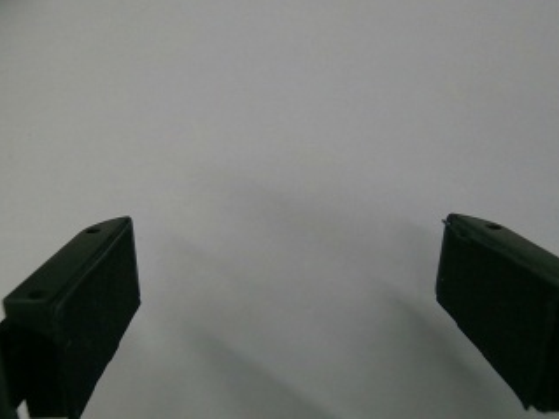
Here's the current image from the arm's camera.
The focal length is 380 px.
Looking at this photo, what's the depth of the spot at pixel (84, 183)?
Maybe 152mm.
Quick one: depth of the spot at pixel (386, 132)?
Approximately 160mm.
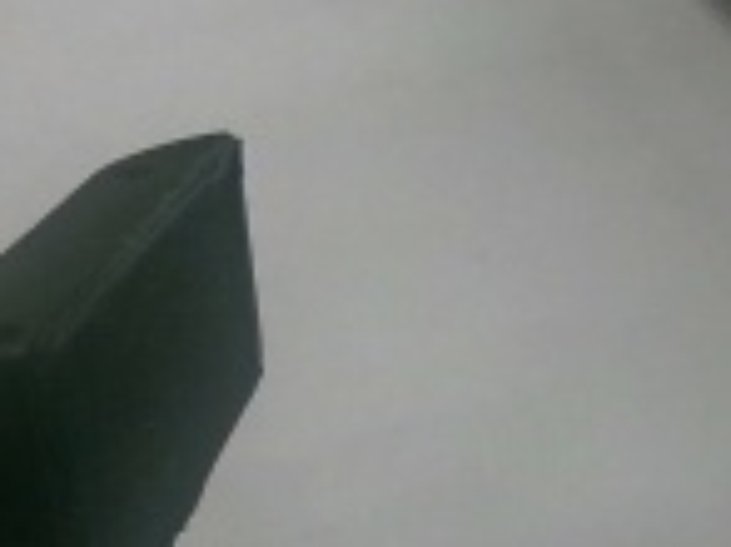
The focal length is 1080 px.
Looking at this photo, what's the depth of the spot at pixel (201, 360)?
Maybe 100mm.
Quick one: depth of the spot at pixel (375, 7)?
Approximately 271mm.
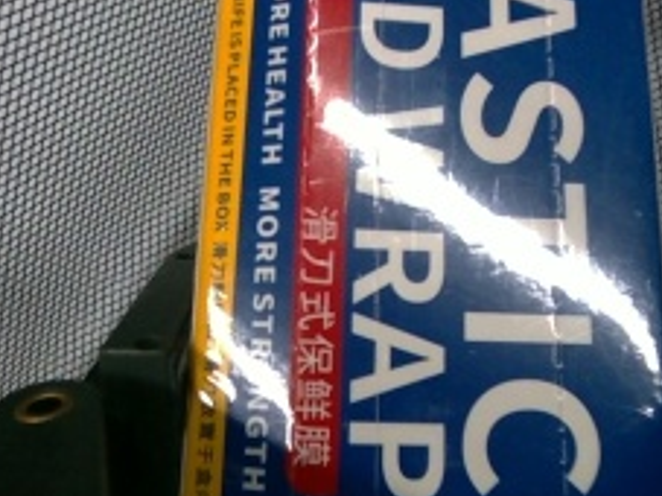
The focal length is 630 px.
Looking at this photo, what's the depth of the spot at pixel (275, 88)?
Maybe 80mm.
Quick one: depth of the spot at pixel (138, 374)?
Approximately 71mm.
